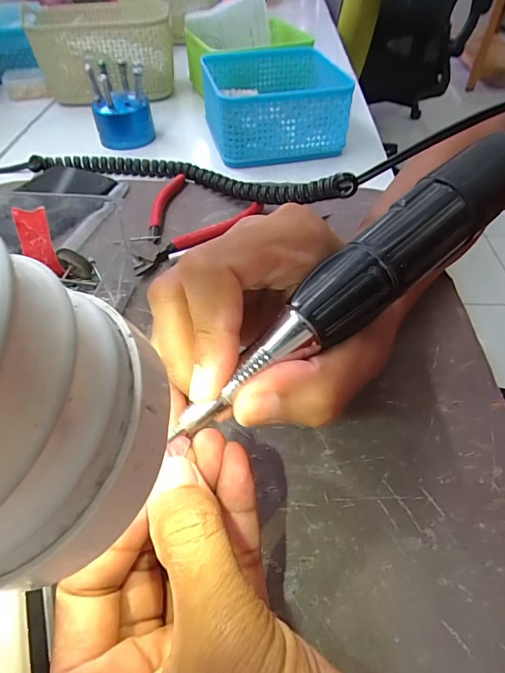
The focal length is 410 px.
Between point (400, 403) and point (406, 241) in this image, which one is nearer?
point (406, 241)

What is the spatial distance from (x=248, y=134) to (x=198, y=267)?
0.304 meters

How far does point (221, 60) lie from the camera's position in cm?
44.6

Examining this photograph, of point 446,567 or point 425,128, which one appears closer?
point 446,567

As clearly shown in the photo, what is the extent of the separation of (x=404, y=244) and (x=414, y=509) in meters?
0.119

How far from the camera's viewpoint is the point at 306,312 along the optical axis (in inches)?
5.41

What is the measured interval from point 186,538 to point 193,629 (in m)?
0.020

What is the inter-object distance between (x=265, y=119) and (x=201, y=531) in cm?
36.3

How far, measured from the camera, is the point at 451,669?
0.484 feet

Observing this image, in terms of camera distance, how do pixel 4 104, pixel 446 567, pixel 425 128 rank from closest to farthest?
pixel 446 567 → pixel 4 104 → pixel 425 128

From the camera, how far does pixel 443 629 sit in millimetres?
155

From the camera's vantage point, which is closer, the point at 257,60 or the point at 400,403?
the point at 400,403

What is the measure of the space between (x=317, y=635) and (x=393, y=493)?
0.067m

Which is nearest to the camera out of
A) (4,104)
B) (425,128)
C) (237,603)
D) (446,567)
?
(237,603)

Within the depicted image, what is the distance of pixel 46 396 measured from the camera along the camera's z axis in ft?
0.206

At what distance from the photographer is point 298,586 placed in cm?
16.5

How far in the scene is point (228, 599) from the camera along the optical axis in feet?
0.329

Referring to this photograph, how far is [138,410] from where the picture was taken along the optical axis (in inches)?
3.16

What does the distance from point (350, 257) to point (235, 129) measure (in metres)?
0.291

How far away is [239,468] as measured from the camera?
0.478ft

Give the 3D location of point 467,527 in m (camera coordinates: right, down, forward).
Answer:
(0.093, 0.083, 0.180)

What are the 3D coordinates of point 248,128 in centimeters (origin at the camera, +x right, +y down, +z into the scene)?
(-0.4, -19.1, 37.9)

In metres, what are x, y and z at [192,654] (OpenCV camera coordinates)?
(-0.014, 0.072, 0.094)
